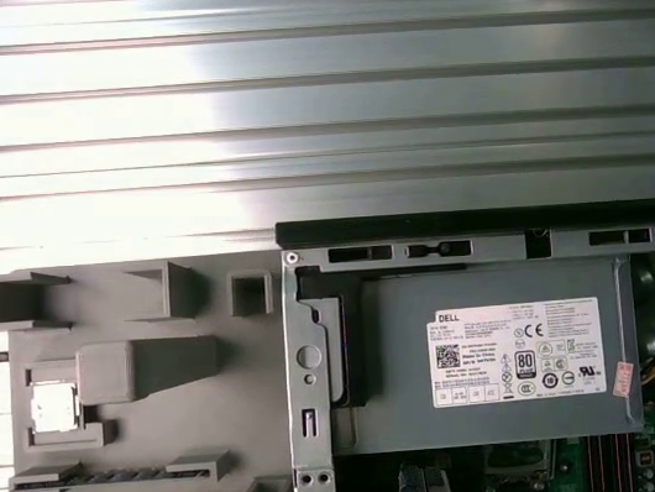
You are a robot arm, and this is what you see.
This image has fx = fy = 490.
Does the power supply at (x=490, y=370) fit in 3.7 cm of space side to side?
nope

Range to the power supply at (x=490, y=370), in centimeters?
The depth is 21.6 cm.

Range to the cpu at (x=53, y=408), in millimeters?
That's 350 mm.

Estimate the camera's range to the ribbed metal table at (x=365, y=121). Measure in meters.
Depth: 0.381 m.

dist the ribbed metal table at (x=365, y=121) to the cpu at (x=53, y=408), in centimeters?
Just about 31.4 cm.

